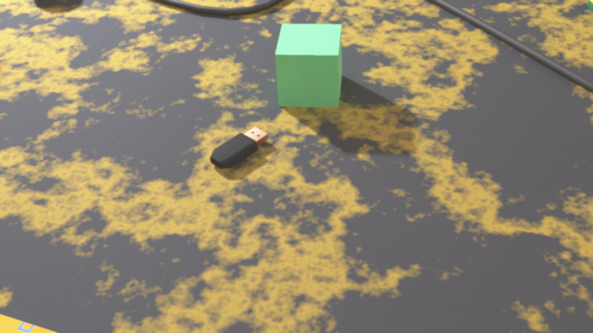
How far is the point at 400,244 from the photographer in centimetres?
41.5

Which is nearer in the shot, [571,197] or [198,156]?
[571,197]

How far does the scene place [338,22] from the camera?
615 millimetres

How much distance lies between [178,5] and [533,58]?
0.297 metres

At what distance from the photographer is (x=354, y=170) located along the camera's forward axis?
467mm

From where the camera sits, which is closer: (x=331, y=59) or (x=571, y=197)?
(x=571, y=197)

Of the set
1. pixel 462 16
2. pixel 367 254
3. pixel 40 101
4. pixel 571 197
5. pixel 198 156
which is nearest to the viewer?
pixel 367 254

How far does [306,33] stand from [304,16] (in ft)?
0.369

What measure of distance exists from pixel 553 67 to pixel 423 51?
9.5 centimetres

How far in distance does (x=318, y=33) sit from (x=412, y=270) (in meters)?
0.195

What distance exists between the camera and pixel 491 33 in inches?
22.99

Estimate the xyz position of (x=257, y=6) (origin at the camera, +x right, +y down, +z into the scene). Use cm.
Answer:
(-3.3, -13.5, 63.0)

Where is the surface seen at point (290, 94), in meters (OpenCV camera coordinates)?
(-0.004, -0.050, 0.517)

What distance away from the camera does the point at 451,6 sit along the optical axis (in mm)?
614

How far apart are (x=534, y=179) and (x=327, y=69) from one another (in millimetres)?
152

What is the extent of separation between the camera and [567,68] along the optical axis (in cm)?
53.4

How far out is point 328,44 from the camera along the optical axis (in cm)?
50.5

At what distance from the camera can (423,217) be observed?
1.415 feet

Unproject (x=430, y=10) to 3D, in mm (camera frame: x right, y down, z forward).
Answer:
(112, -131, 624)

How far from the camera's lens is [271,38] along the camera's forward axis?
59.9 cm

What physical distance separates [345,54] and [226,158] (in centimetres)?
15.7

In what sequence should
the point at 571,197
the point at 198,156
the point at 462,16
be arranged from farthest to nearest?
the point at 462,16 > the point at 198,156 > the point at 571,197

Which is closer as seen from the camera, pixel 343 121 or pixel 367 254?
pixel 367 254
